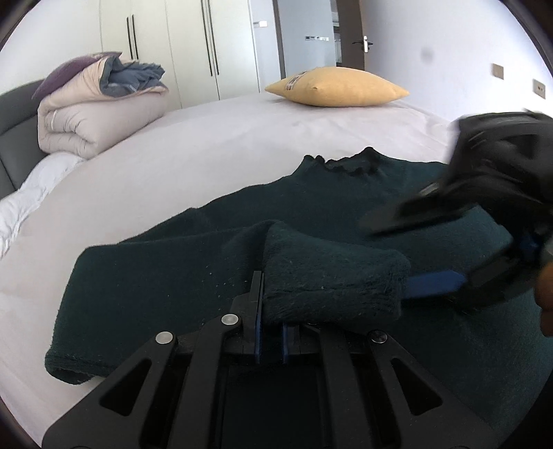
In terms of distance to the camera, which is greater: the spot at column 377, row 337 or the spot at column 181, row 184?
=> The spot at column 181, row 184
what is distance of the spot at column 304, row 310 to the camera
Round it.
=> 8 cm
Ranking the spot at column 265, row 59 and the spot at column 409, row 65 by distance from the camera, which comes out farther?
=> The spot at column 265, row 59
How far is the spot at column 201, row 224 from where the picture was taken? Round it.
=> 20 cm
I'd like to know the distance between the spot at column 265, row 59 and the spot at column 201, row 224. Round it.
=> 263 cm
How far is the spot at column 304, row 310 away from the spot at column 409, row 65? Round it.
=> 227 cm
